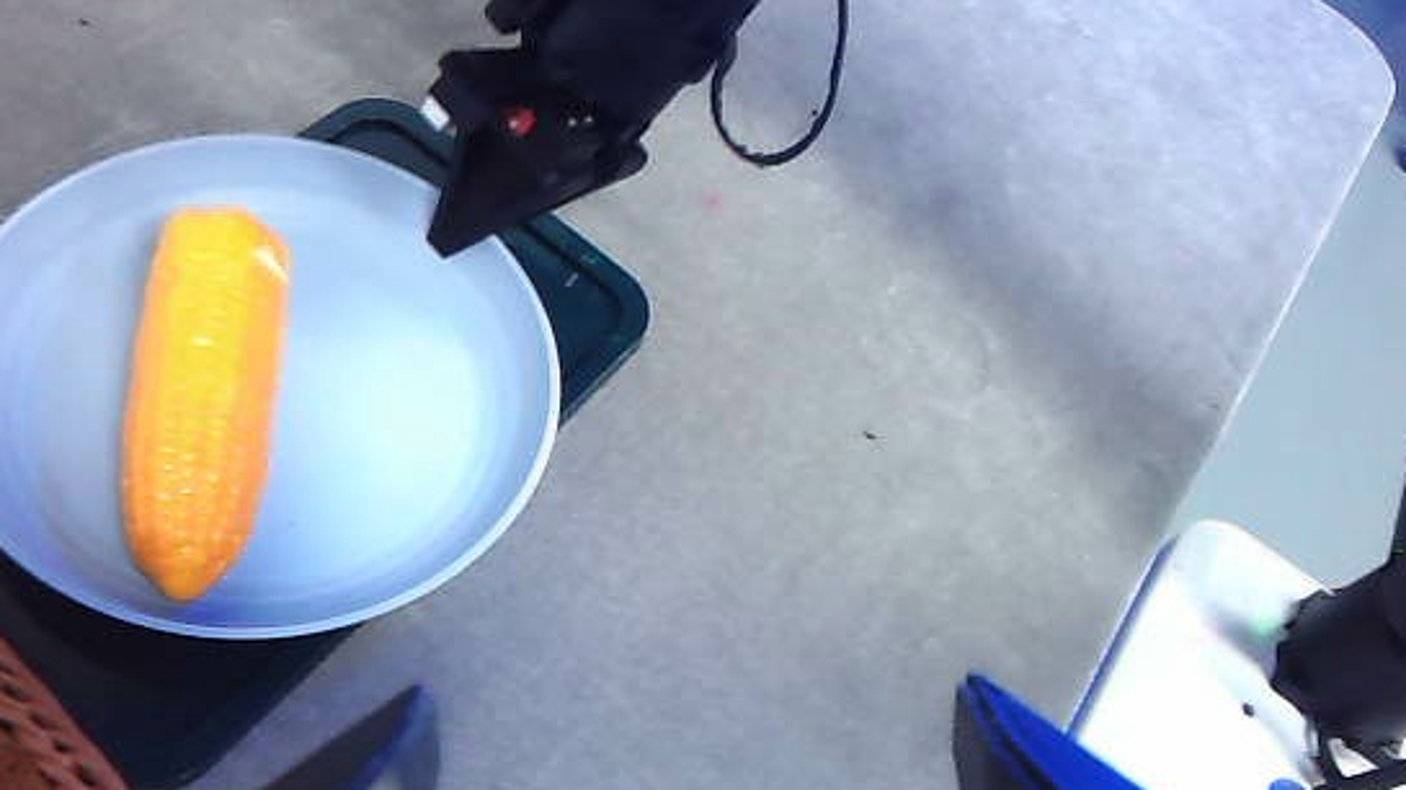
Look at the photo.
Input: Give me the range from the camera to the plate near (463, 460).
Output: The plate near (463, 460) sits 44.0 centimeters from the camera.
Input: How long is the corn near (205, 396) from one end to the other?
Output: The physical length of the corn near (205, 396) comes to roughly 14.1 centimeters.
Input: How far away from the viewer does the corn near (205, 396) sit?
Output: The corn near (205, 396) lies at roughly 38.4 centimeters from the camera.
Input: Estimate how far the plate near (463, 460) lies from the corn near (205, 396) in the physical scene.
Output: The plate near (463, 460) lies at a distance from the corn near (205, 396) of about 9.4 centimeters.
